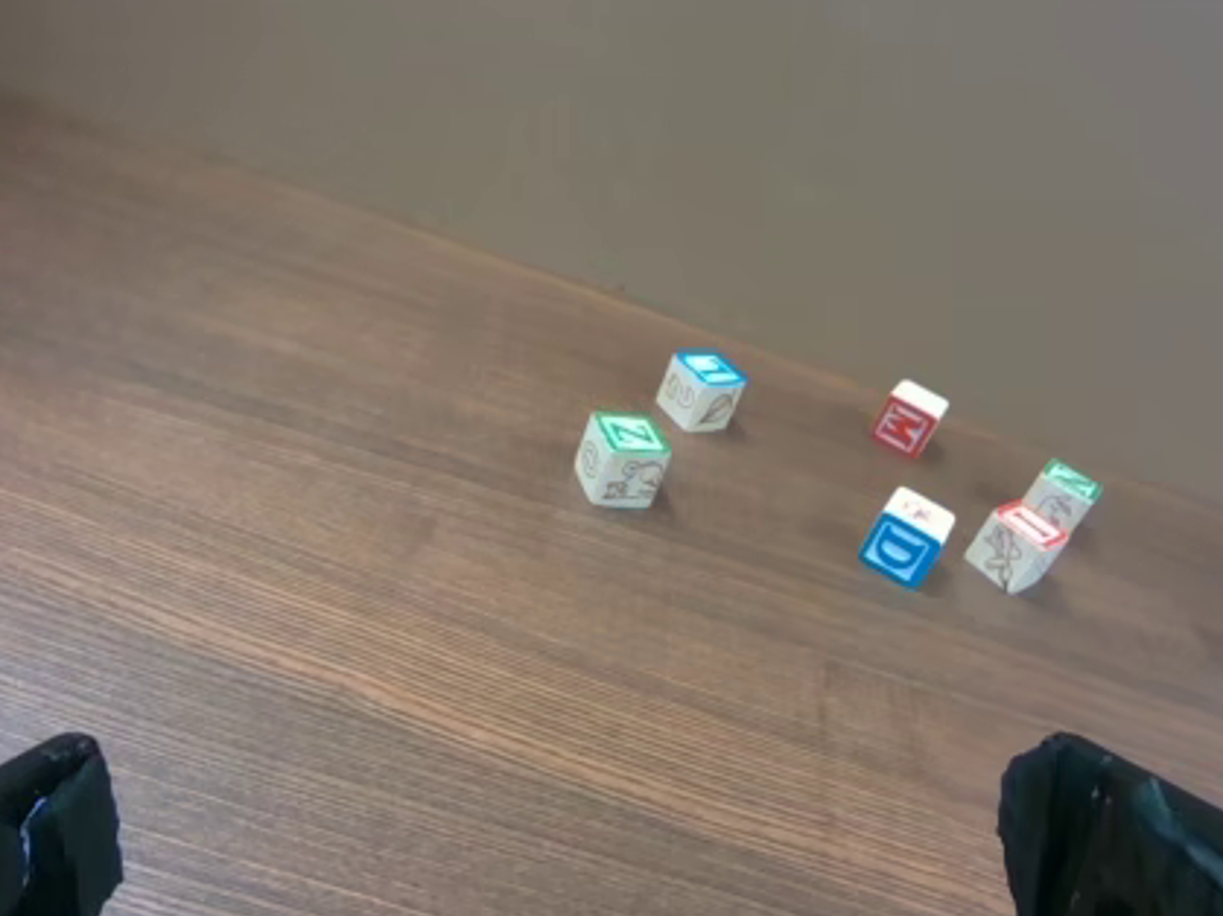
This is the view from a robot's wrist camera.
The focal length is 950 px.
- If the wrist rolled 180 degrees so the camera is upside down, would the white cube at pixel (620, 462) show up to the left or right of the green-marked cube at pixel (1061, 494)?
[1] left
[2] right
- [2]
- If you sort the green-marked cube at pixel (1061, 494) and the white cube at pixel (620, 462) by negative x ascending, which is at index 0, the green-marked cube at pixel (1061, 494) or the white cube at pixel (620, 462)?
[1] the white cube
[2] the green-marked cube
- [2]
